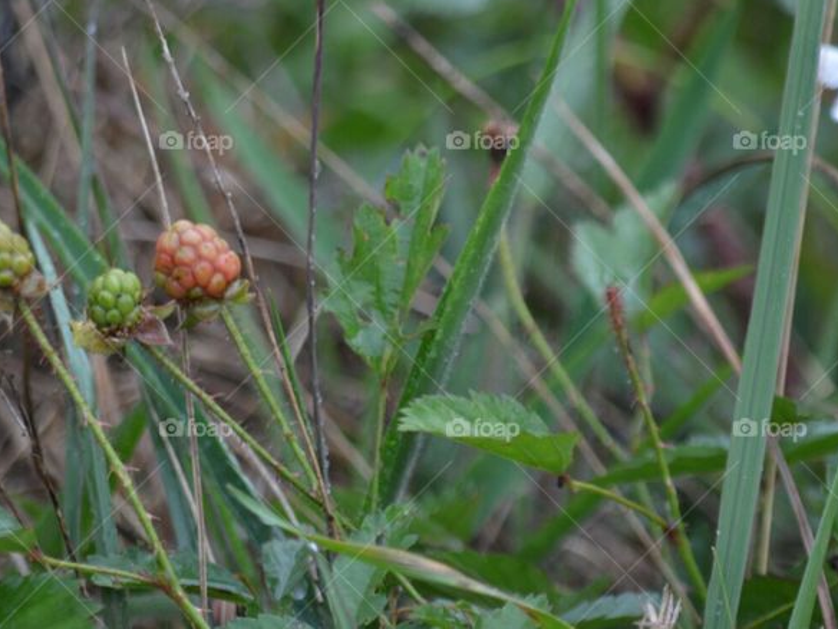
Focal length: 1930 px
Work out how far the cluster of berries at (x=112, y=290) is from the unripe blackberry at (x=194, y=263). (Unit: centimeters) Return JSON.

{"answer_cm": 1.3}

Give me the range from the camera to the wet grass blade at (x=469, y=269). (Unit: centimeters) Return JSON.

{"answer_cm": 34.8}

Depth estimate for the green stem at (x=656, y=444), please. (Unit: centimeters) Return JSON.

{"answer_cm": 34.3}

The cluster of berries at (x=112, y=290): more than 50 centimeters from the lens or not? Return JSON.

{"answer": false}

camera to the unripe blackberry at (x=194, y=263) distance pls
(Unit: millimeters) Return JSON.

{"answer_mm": 306}

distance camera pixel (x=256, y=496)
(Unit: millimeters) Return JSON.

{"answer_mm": 333}

